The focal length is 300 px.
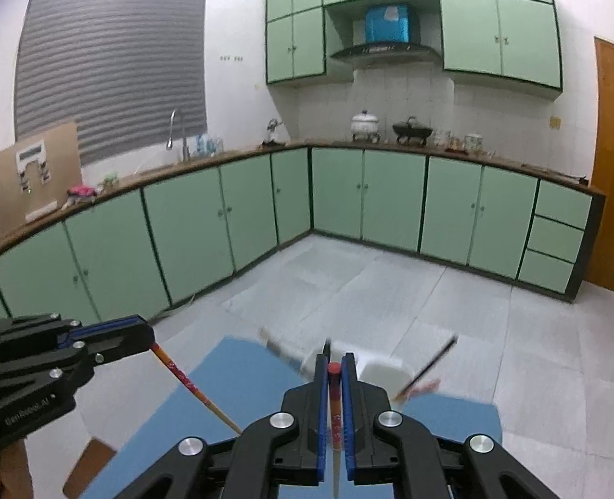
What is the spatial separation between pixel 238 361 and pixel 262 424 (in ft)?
1.740

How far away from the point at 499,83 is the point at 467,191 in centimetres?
86.2

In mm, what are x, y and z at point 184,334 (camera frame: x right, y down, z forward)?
(-654, 426, 1417)

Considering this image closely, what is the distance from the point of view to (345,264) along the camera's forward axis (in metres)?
2.033

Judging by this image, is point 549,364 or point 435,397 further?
point 549,364

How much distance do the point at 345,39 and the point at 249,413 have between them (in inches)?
107.51

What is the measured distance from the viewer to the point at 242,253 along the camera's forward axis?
6.356 ft

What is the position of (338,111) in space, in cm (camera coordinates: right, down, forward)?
(27.4, -131.0, 257.0)

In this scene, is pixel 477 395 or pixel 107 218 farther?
pixel 107 218

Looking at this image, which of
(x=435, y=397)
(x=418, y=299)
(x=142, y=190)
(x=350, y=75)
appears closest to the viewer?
(x=435, y=397)

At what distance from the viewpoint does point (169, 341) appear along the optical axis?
1365mm

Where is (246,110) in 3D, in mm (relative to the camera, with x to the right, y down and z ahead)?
(-542, -1215, 2332)

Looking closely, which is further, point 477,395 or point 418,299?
point 418,299

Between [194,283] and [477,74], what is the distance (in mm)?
2192

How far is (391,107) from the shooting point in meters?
2.257

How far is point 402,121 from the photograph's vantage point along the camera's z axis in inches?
88.36

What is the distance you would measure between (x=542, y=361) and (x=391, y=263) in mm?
1201

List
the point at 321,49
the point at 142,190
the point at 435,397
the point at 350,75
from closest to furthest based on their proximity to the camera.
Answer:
the point at 435,397 → the point at 142,190 → the point at 321,49 → the point at 350,75

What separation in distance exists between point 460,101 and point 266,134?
1693 millimetres

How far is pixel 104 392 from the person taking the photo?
101.3 centimetres

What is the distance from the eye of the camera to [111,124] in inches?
57.94

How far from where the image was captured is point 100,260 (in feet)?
3.860

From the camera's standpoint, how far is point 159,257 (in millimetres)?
1464
